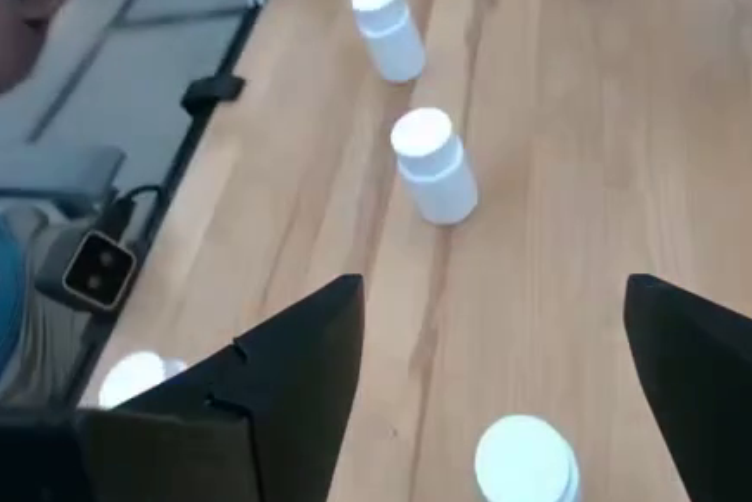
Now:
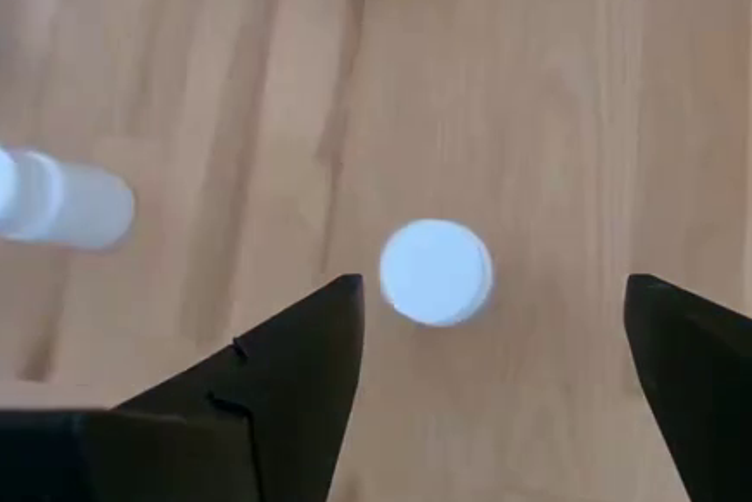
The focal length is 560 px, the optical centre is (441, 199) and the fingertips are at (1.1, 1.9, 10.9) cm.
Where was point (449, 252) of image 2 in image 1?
[537, 446]
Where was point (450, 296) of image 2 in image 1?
[539, 491]
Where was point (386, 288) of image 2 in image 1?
[480, 481]
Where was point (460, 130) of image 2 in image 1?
[538, 344]
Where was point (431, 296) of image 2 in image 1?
[521, 491]
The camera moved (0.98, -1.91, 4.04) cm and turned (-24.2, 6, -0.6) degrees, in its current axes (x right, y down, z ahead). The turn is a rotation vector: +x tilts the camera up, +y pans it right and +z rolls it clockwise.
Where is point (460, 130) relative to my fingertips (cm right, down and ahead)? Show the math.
Same point in image 1: (538, 344)
Lens distortion: small
Without the rotation = (538, 344) rotated by (24.2, -6, 0.6) degrees = (476, 104)
Parallax in y = 104 - 130 = -26 px
Pixels from centre = 104 - 199 = -95 px
Depth = (focal length * move down - pixels from centre * move ahead) / parallax = (560 * (-1.91) - (-95) * 4.04) / (-26) = (-1069.6 - (-383.8)) / (-26) = -685.8 / (-26) = 26.4 cm
Right of the camera = (x - centre x) * depth / focal length = (460 - 441) * 26.4 / 560 = 0.9 cm
Down from the camera = (y - centre y) * depth / focal length = (130 - 199) * 26.4 / 560 = -3.3 cm
Offset = (right, down, depth) - fingertips = (0.9, -3.3, 26.4) - (1.1, 1.9, 10.9) = (-0.2, -5.2, 15.5) cm
Between the fingers? no
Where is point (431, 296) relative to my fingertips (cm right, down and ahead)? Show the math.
Same point in image 1: (521, 491)
Lens distortion: small
Without the rotation = (521, 491) rotated by (24.2, -6, 0.6) degrees = (454, 231)
Parallax in y = 231 - 296 = -65 px
Pixels from centre = 231 - 199 = 32 px
Depth = (focal length * move down - pixels from centre * move ahead) / parallax = (560 * (-1.91) - 32 * 4.04) / (-65) = (-1069.6 - 129.28) / (-65) = -1198.88 / (-65) = 18.4 cm
Right of the camera = (x - centre x) * depth / focal length = (431 - 441) * 18.4 / 560 = -0.3 cm
Down from the camera = (y - centre y) * depth / focal length = (296 - 199) * 18.4 / 560 = 3.2 cm
Offset = (right, down, depth) - fingertips = (-0.3, 3.2, 18.4) - (1.1, 1.9, 10.9) = (-1.4, 1.3, 7.5) cm
Between the fingers? no
